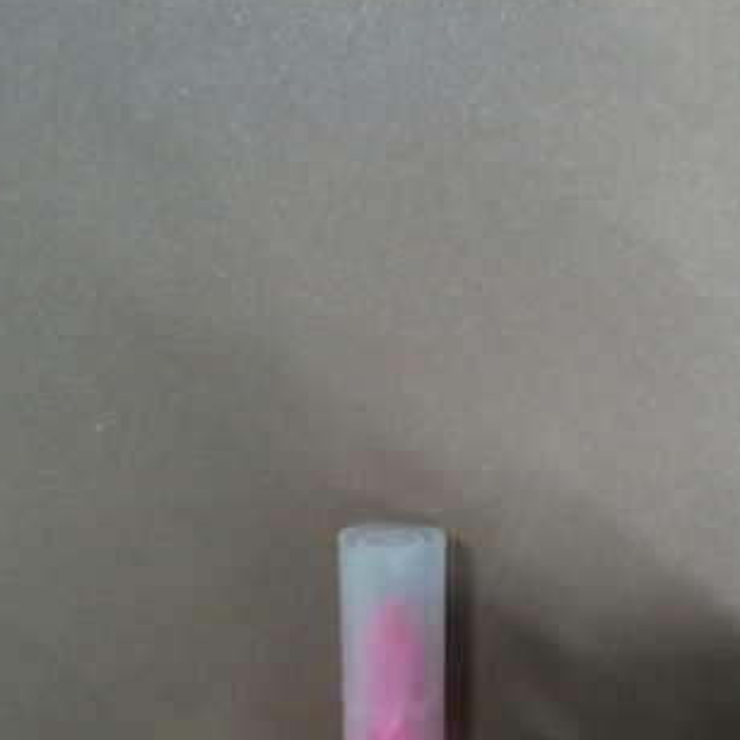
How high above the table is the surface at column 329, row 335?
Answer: 0.0 centimetres
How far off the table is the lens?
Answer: 13.2 centimetres
